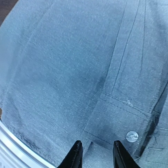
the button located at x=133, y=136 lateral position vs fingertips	1.5 inches to the right
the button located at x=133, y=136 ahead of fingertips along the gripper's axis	0.7 inches
